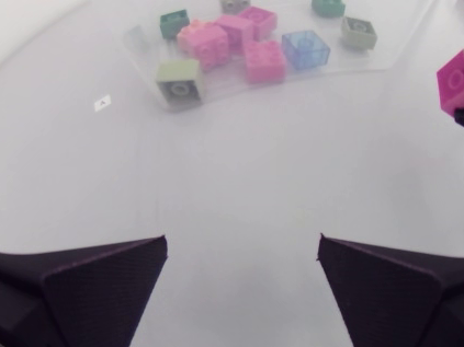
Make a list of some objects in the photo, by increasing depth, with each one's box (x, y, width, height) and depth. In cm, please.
1. light green toy brick: [156, 59, 48, 45], 16.6 cm
2. translucent blue toy brick: [282, 31, 48, 39], 17.7 cm
3. light green toy brick: [160, 10, 30, 29], 21.1 cm
4. clear plastic tray: [93, 0, 341, 109], 22.7 cm

